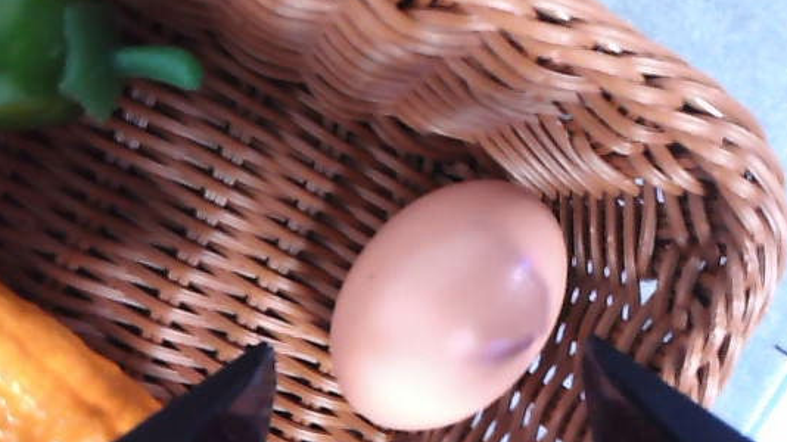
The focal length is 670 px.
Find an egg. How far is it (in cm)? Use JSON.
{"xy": [450, 302], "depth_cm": 13.4}
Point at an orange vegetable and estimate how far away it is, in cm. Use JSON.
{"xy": [37, 417], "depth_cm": 12.3}
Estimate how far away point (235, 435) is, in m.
0.102
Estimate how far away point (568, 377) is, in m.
0.150
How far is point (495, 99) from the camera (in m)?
0.127
